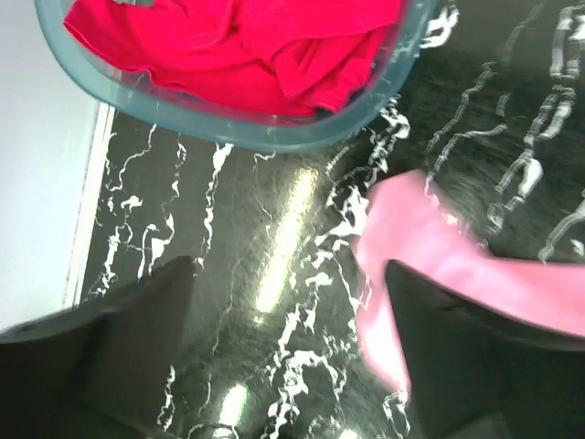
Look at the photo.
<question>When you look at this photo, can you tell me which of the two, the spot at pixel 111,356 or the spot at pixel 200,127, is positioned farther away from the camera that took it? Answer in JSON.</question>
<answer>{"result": "spot at pixel 200,127"}</answer>
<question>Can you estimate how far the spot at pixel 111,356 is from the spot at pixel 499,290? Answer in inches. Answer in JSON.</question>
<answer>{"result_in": 10.9}</answer>
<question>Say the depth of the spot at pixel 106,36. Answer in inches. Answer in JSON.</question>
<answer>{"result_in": 9.9}</answer>
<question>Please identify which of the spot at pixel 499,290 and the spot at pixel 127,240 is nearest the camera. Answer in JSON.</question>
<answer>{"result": "spot at pixel 499,290"}</answer>
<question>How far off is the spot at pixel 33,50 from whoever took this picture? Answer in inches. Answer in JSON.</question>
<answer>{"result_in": 10.6}</answer>
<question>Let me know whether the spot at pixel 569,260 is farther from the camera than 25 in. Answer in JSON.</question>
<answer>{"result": false}</answer>
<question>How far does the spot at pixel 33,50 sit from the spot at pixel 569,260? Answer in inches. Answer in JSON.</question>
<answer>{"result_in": 17.1}</answer>
